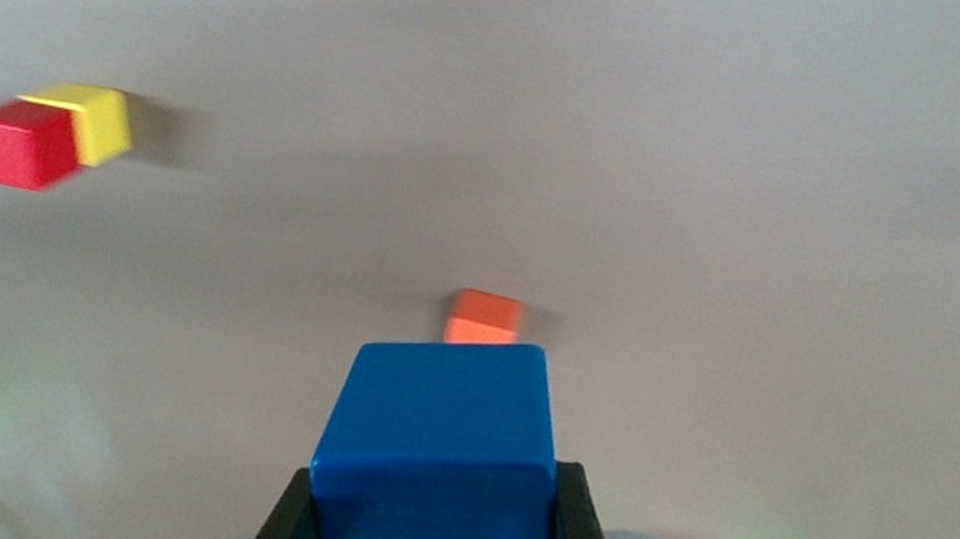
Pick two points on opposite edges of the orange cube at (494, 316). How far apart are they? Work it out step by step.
Real size: about 5.8 cm
Endpoints: (450, 315), (521, 318)
Apparent size = sqrt((521 - 450)^2 + (318 - 315)^2) = 71 px
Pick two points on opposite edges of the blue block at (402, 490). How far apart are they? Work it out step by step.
Real size: about 4.7 cm
Endpoints: (314, 489), (553, 494)
Apparent size = sqrt((553 - 314)^2 + (494 - 489)^2) = 239 px
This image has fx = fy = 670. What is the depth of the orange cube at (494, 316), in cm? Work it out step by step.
Depth = focal length * real size / apparent size = 670 * 5.8 / 71 = 54.7 cm
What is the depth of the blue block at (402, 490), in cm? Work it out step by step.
Depth = focal length * real size / apparent size = 670 * 4.7 / 239 = 13.2 cm
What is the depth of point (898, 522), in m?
0.604
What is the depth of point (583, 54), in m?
0.469
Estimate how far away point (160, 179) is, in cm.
57.0
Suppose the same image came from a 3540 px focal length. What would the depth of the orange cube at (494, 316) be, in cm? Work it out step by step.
Depth = focal length * real size / apparent size = 3540 * 5.8 / 71 = 289.2 cm
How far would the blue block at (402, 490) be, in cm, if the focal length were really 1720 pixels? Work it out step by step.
Depth = focal length * real size / apparent size = 1720 * 4.7 / 239 = 33.8 cm
